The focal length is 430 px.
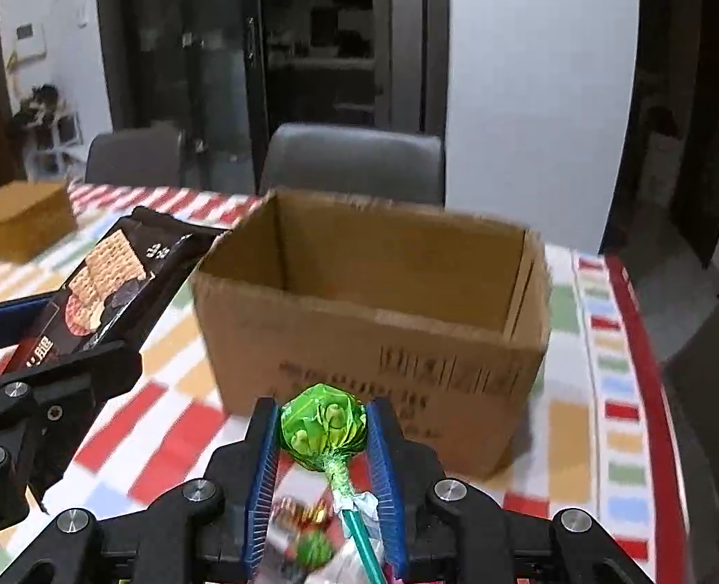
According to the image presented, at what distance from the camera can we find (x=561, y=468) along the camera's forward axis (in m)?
0.31

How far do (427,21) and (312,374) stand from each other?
1270 mm

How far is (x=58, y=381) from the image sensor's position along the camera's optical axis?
0.10 meters

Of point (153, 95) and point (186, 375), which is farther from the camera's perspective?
point (153, 95)

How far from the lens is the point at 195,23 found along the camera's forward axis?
144.8 centimetres

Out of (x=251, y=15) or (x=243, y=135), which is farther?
(x=243, y=135)

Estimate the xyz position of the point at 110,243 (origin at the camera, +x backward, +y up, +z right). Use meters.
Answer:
(-0.148, 0.020, -0.099)

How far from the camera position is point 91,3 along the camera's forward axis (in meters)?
1.36

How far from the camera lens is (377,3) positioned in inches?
52.69

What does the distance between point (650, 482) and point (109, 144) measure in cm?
121.3

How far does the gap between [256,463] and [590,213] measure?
1.46 metres

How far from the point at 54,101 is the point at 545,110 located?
226.7 centimetres

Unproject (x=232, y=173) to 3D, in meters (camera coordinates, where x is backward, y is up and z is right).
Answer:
(-1.839, 0.544, -0.573)

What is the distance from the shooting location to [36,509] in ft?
0.80

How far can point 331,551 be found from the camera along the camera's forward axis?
0.24m

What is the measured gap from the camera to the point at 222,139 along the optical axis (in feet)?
5.72
